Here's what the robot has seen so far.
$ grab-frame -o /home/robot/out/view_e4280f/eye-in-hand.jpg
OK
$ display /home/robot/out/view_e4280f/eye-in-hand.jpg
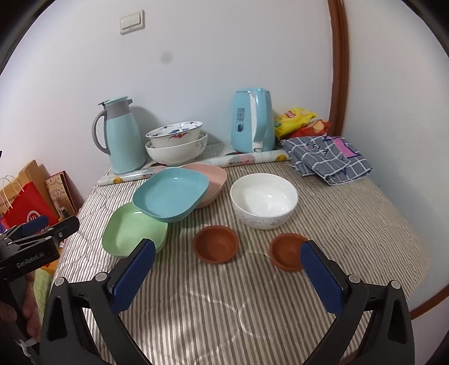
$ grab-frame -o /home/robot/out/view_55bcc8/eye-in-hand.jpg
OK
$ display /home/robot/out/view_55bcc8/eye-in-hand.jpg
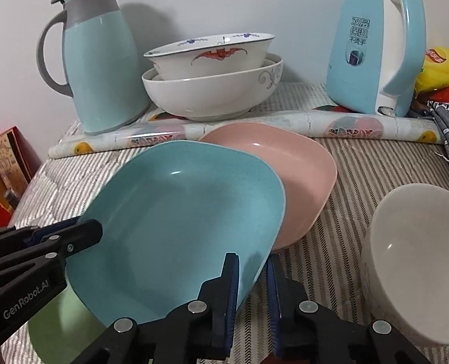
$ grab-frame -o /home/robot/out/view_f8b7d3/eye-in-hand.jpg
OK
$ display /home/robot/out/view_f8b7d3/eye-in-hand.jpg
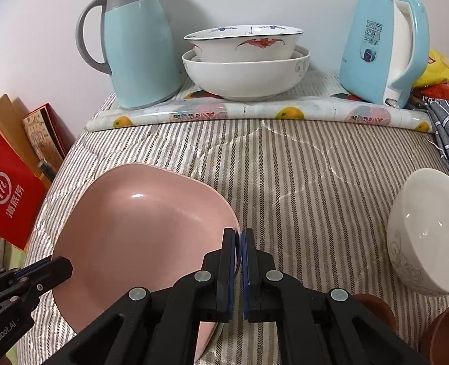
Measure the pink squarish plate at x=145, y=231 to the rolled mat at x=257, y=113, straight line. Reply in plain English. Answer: From the pink squarish plate at x=145, y=231 to the rolled mat at x=257, y=113 it is 19.7 cm.
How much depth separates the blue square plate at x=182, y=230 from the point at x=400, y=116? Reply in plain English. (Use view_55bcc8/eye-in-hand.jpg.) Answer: Subtracting the depth of the blue square plate at x=182, y=230 from that of the point at x=400, y=116 gives 10.0 cm.
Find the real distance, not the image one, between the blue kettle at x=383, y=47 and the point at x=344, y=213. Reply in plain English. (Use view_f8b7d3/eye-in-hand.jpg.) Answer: The Euclidean distance from the blue kettle at x=383, y=47 to the point at x=344, y=213 measures 26.4 cm.
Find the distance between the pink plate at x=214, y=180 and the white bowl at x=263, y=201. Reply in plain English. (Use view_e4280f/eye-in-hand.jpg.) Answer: The straight-line distance between the pink plate at x=214, y=180 and the white bowl at x=263, y=201 is 14.5 cm.
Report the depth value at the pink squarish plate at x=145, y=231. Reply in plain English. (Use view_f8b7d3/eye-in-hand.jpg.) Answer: The distance between the lens and the pink squarish plate at x=145, y=231 is 16.5 cm.
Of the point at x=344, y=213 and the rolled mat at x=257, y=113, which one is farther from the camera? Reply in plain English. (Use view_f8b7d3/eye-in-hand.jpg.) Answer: Of the pair the rolled mat at x=257, y=113 and the point at x=344, y=213, the one farther out is the rolled mat at x=257, y=113.
